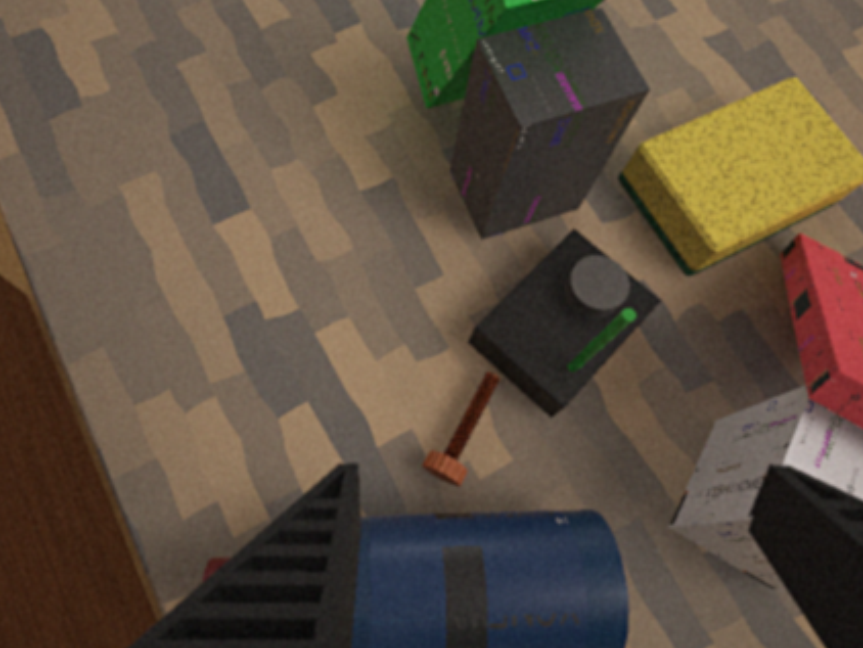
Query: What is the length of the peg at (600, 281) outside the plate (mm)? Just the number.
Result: 11
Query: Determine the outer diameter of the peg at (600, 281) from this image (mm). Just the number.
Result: 27
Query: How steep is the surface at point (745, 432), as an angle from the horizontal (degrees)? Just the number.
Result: 90
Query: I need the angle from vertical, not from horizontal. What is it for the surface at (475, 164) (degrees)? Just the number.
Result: 0
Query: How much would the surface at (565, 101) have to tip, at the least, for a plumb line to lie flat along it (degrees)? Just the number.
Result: 88
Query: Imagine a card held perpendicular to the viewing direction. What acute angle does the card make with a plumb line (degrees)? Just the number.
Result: 68
